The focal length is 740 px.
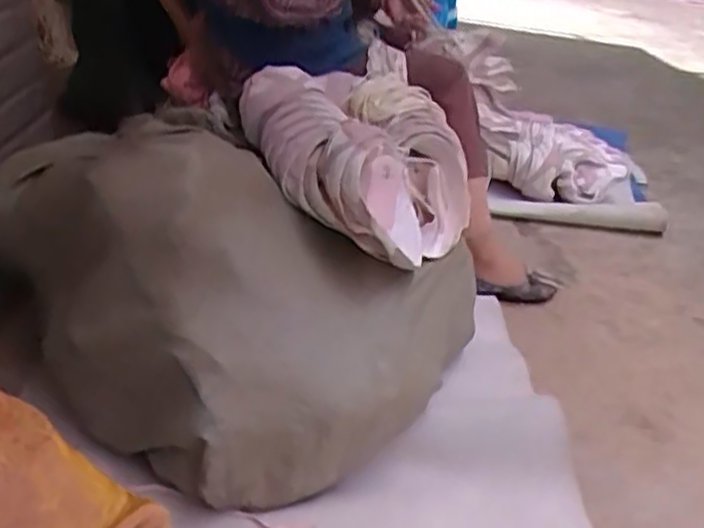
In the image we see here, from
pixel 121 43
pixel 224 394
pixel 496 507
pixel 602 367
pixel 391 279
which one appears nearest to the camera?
pixel 224 394

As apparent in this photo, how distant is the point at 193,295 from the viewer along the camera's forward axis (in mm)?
911

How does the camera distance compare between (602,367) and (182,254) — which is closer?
(182,254)

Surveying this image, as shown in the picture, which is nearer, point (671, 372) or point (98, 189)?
point (98, 189)

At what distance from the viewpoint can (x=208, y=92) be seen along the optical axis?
1.32m

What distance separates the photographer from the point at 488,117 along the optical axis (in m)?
1.48

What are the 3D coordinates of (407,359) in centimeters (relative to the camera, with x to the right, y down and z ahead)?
(7.8, 13.4, 104.1)

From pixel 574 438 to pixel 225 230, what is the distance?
59.3 cm

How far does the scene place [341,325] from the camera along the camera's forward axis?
989 mm

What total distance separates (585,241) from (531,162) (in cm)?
23.6

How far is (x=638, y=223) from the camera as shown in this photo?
5.790ft

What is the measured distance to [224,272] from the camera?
92.8 cm

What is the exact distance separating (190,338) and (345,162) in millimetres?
321

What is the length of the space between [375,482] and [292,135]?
503 millimetres

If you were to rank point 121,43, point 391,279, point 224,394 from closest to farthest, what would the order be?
point 224,394, point 391,279, point 121,43

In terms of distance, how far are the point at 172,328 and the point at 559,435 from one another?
0.58 metres

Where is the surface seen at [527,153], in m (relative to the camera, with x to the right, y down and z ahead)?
(0.405, -0.255, 1.716)

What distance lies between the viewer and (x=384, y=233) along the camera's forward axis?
3.328 ft

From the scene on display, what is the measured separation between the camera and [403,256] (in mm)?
1021

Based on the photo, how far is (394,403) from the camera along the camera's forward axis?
999mm

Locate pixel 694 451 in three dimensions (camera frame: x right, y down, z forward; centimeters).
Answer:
(53.4, 29.2, 116.0)

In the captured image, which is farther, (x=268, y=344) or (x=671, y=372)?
(x=671, y=372)

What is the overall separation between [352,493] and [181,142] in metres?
0.50
